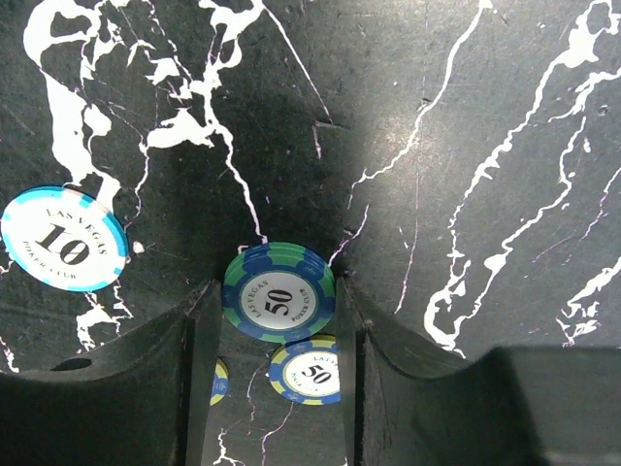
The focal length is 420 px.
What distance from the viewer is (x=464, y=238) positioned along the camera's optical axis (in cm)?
14.2

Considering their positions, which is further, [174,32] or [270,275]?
[270,275]

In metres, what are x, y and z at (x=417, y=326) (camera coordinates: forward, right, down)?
(0.163, 0.041, 0.036)

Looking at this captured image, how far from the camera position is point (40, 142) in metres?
0.121

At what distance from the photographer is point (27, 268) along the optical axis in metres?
0.141

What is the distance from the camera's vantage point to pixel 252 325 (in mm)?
153

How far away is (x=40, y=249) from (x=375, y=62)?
121 mm

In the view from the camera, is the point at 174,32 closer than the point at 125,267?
Yes

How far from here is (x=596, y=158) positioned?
128 millimetres

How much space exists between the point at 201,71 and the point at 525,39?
8.5 cm

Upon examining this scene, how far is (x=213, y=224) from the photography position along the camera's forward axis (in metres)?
0.137

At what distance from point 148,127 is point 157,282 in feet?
0.186

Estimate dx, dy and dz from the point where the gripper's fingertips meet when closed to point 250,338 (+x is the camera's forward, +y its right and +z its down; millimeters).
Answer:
(16, -12, 22)

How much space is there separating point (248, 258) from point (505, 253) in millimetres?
88

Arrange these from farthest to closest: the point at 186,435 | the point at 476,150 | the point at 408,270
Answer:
the point at 408,270 > the point at 476,150 > the point at 186,435

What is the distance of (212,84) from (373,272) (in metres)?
0.080

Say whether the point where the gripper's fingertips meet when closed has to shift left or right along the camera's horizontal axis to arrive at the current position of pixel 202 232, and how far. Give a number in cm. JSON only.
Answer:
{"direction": "left", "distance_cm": 2.4}

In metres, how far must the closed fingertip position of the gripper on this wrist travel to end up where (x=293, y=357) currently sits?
0.036

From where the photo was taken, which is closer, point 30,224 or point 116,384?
point 116,384

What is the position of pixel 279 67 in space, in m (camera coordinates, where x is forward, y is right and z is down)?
(0.112, -0.008, -0.044)

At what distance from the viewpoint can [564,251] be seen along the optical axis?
14.5cm

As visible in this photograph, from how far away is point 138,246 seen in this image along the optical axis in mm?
140

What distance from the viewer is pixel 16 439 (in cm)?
4.6

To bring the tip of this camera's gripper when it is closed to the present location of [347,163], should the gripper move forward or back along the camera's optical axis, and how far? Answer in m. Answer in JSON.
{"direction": "back", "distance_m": 0.022}

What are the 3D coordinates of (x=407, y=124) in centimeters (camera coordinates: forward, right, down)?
(12.1, 2.7, -3.1)

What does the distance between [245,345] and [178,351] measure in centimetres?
7.4

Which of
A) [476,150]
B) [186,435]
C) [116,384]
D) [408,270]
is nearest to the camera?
[116,384]
